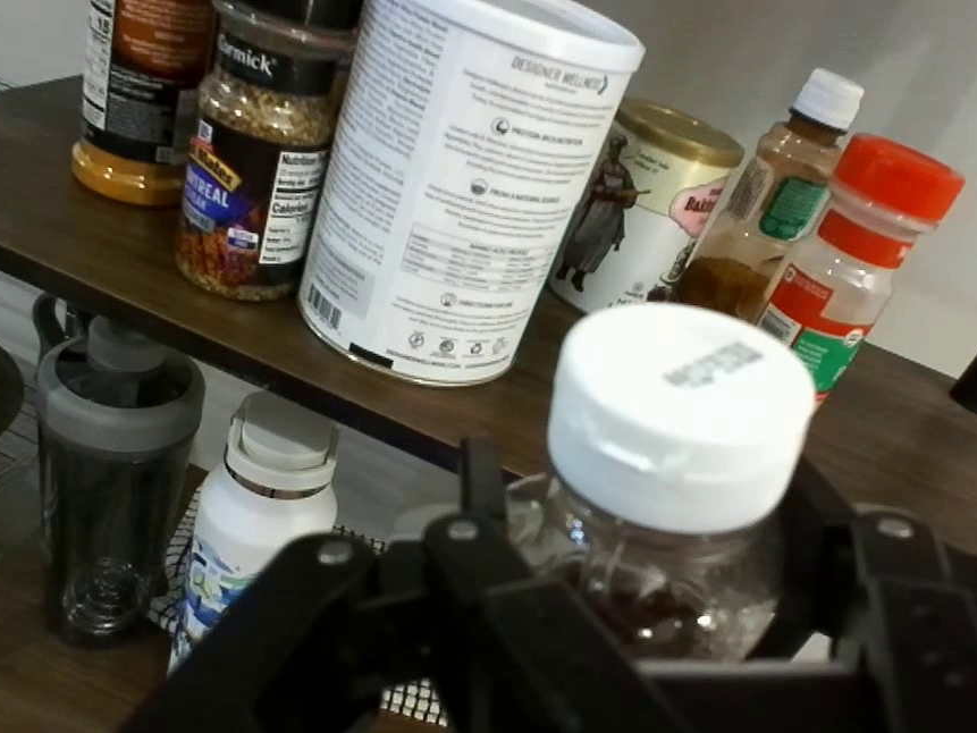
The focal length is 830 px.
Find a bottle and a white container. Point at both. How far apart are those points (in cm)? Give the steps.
Bottle: at (775, 202), depth ≈ 42.9 cm
White container: at (488, 77), depth ≈ 27.0 cm
Difference in the image plane ≈ 14.9 cm
Depth difference = 42.9 - 27.0 = 15.9 cm
Straight-line distance = √(difference in the image plane² + depth difference²) = √(14.9² + 15.9²) = 21.8 cm
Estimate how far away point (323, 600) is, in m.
0.106
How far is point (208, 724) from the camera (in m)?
0.086
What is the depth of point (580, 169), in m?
0.308
